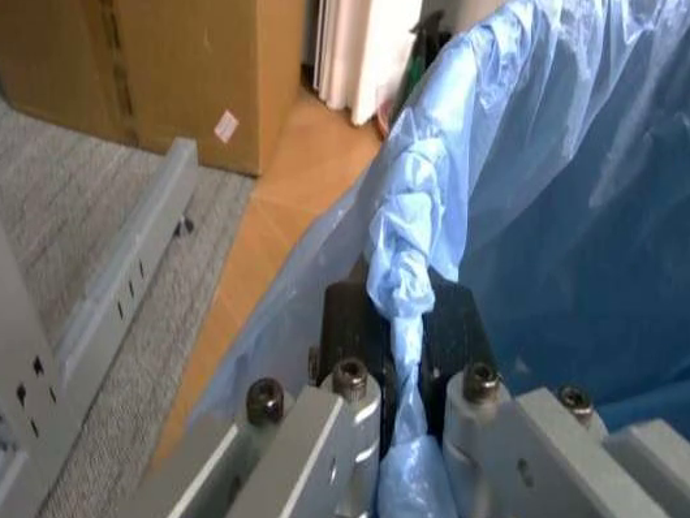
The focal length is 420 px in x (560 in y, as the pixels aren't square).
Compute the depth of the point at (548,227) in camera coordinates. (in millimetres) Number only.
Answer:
214
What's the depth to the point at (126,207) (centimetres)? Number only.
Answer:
78.0
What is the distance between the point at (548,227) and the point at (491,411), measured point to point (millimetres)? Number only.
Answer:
152
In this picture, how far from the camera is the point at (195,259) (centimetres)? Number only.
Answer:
71.9
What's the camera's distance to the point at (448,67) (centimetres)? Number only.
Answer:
13.4
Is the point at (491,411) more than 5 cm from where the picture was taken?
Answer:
Yes
